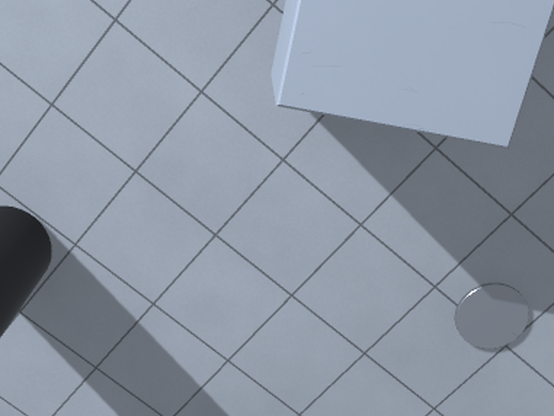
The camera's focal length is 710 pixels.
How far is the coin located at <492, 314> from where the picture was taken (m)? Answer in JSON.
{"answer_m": 0.259}
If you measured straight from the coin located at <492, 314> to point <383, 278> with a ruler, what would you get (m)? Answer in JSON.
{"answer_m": 0.040}
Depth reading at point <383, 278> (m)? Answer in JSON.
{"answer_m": 0.255}
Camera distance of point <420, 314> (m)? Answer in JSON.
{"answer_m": 0.260}
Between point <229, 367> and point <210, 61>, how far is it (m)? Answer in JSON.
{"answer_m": 0.113}
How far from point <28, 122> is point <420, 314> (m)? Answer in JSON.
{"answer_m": 0.153}
